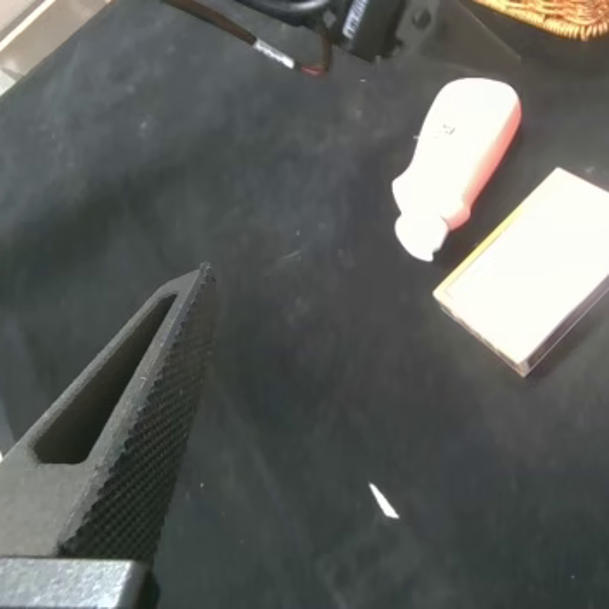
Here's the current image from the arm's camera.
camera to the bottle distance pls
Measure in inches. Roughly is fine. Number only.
13

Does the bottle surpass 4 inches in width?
nope

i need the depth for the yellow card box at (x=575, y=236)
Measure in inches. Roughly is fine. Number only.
11

